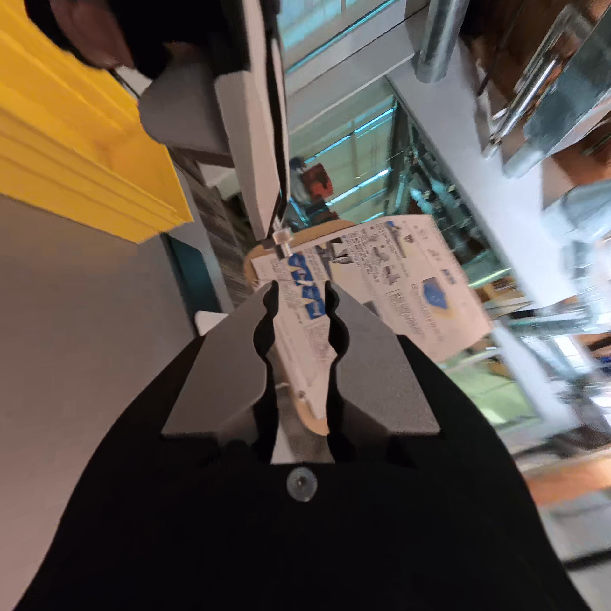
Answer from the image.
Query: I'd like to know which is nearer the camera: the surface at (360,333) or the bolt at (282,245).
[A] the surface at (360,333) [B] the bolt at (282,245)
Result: [A] the surface at (360,333)
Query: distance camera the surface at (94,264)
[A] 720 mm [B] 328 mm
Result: [B] 328 mm
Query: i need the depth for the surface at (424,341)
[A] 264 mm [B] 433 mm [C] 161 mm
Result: [B] 433 mm
